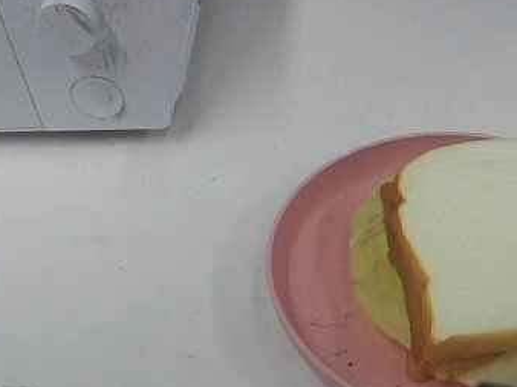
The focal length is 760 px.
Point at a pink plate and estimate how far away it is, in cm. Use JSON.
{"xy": [329, 326], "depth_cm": 42.9}
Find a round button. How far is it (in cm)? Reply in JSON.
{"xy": [98, 97], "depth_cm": 52.0}
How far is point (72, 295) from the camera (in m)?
0.47
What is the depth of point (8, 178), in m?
0.55
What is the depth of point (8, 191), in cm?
53.5
